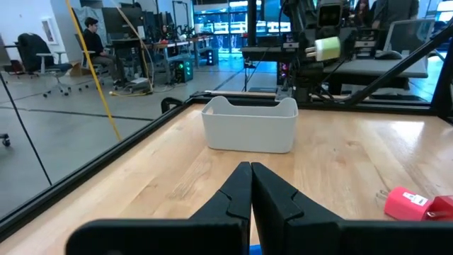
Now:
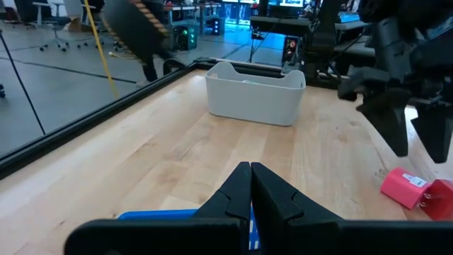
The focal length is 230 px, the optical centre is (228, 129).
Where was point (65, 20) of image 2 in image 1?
[67, 66]
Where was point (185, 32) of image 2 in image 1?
[180, 66]
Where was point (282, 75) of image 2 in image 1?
[276, 102]
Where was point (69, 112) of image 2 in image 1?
[73, 155]
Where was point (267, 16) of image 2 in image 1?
[257, 46]
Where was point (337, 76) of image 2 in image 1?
[329, 97]
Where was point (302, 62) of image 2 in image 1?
[294, 87]
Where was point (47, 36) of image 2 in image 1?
[50, 83]
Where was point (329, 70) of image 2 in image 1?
[321, 92]
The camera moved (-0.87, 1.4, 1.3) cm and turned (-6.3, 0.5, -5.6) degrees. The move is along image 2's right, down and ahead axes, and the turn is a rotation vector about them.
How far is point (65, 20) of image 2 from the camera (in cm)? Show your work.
In image 1: (67, 66)
Lens distortion: small
With the camera's turn undone = (67, 66) rotated by (6.3, -0.5, 5.6) degrees = (66, 21)
Shift in x = 66 - 65 = 1 px, too small to triangulate
Estimated depth ~ 450.0 cm
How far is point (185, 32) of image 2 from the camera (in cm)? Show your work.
In image 1: (180, 66)
Lens distortion: small
With the camera's turn undone = (180, 66) rotated by (6.3, -0.5, 5.6) degrees = (184, 33)
Shift in x = 184 - 185 = -1 px, too small to triangulate
Estimated depth ~ 419.4 cm
